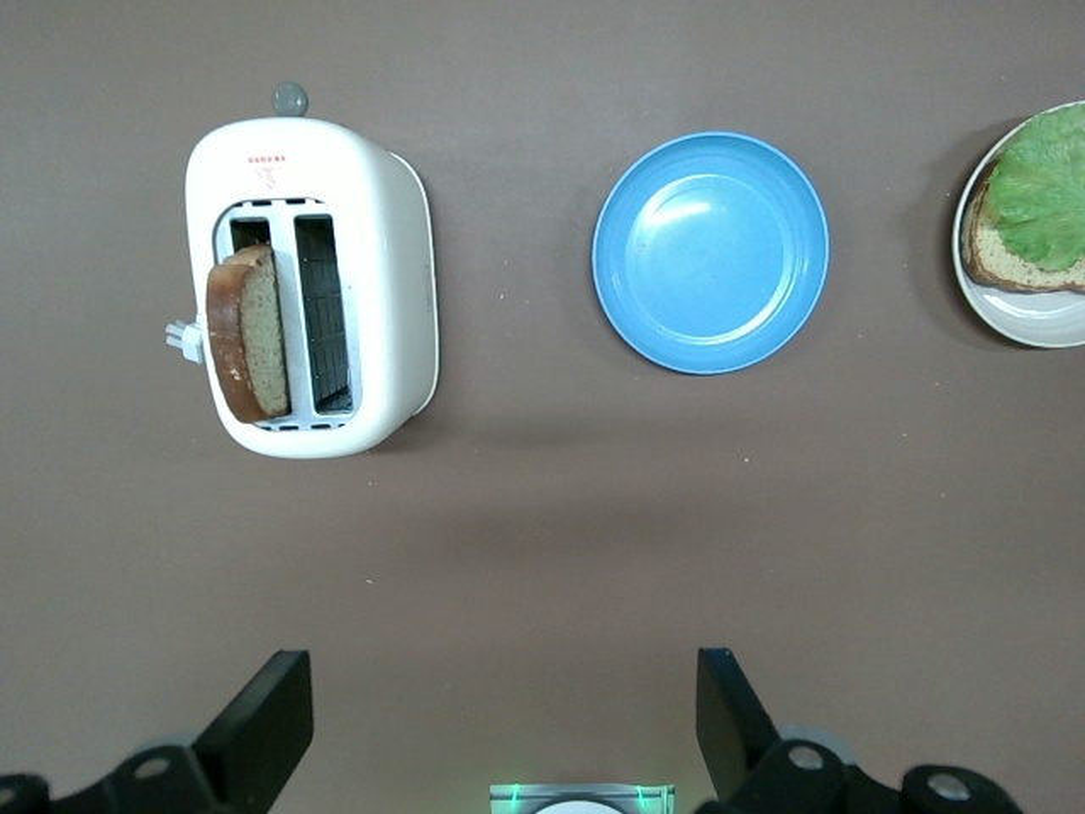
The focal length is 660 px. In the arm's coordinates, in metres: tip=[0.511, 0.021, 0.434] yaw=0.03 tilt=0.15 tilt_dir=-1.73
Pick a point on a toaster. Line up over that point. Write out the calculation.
Toaster: pixel (382, 273)
Going straight down, the gripper lands at: (549, 367)
Error right in the image: about -0.103 m
Error up in the image: about 0.089 m
Image right, in the arm's axes = (cos(yaw), sin(yaw)) = (cos(0.03), sin(0.03)) = (1.000, 0.030)
Image up, in the arm's axes = (-sin(yaw), cos(yaw)) = (-0.030, 1.000)
Move = error right * image right + error up * image up = -0.103 * (1.000, 0.030) + 0.089 * (-0.030, 1.000) = (-0.106, 0.086) m
Goal = tip + move = (0.511, 0.021) + (-0.106, 0.086) = (0.405, 0.107) m
Length of the move = sqrt((-0.106)^2 + 0.086^2) = 0.136 m
Lined up to begin with (within 0.02 m)? 0.136 >= 0.02, so no
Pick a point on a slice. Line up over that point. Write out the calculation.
Slice: pixel (248, 331)
Going straight down, the gripper lands at: (549, 367)
Error right in the image: about -0.171 m
Error up in the image: about 0.059 m
Image right, in the arm's axes = (cos(yaw), sin(yaw)) = (cos(0.03), sin(0.03)) = (1.000, 0.030)
Image up, in the arm's axes = (-sin(yaw), cos(yaw)) = (-0.030, 1.000)
Move = error right * image right + error up * image up = -0.171 * (1.000, 0.030) + 0.059 * (-0.030, 1.000) = (-0.173, 0.054) m
Goal = tip + move = (0.511, 0.021) + (-0.173, 0.054) = (0.338, 0.075) m
Length of the move = sqrt((-0.173)^2 + 0.054^2) = 0.181 m
Lined up to begin with (within 0.02 m)? 0.181 >= 0.02, so no
